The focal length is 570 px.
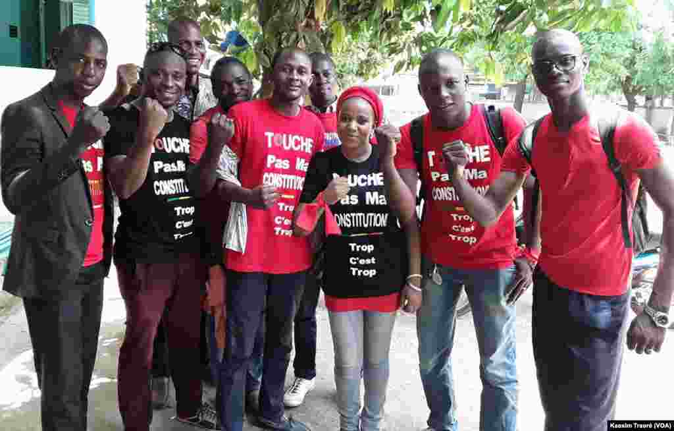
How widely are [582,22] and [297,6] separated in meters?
1.56

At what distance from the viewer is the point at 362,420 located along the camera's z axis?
256cm

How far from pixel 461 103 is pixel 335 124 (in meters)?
0.88

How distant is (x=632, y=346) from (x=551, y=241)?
1.45ft

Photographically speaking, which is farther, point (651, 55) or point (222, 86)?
point (651, 55)

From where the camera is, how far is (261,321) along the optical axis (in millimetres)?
2771

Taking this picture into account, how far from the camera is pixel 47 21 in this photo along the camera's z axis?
8.93 m

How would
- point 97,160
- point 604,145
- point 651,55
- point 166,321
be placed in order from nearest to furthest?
point 604,145 → point 97,160 → point 166,321 → point 651,55

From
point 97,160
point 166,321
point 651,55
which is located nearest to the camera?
point 97,160

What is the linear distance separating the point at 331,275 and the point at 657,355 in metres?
3.14

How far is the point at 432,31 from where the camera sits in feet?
16.1

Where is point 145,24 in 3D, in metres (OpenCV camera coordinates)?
(-2.80, -2.79, 8.30)

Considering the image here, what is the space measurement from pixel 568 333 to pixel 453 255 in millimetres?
623

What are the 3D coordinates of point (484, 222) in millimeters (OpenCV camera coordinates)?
(602, 28, 2311)

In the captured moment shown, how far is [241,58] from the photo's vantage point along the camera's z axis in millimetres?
3818

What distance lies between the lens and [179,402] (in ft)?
9.70

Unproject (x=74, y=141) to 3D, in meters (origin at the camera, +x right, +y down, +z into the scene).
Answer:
(-0.89, -0.25, 1.91)

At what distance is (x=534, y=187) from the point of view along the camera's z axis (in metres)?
2.39

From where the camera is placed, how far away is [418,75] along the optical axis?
247cm

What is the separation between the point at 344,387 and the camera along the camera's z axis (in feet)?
8.29

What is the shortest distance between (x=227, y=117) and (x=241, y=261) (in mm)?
647
